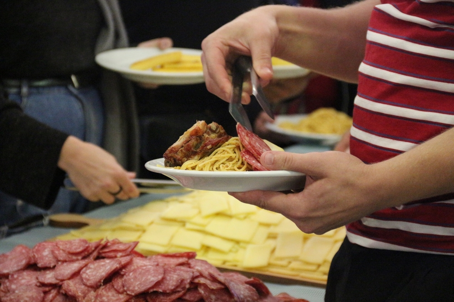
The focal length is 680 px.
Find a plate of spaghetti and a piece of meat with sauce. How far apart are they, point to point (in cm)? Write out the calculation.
Plate of spaghetti: pixel (223, 161), depth ≈ 102.9 cm
Piece of meat with sauce: pixel (195, 143), depth ≈ 104.8 cm
Difference across the image ≈ 5.0 cm
Depth difference = 104.8 - 102.9 = 1.9 cm
Total distance = √(difference across the image² + depth difference²) = √(5.0² + 1.9²) = 5.3 cm
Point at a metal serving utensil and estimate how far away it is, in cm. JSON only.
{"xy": [238, 90], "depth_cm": 110.4}
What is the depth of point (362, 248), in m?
1.113
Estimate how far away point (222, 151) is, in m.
1.045
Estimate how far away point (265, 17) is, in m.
1.193
